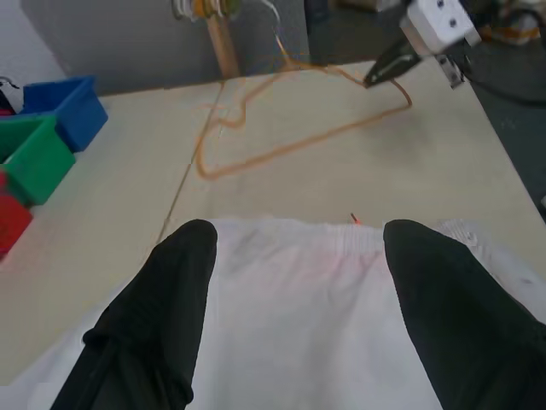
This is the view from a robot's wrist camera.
Question: From the camera's point of view, is point (323,202) more than 50 centimetres away?
Answer: No

Question: how far away is point (244,206) from the camera in this shot
Round it. Write numbers in words.
Answer: Forty centimetres

Question: How far is point (244,206) from point (263,220)? Round it. Write numbers in words.
Answer: Four centimetres

Question: From where the camera stands, is point (263,220) or point (369,325) closer?
Answer: Point (369,325)

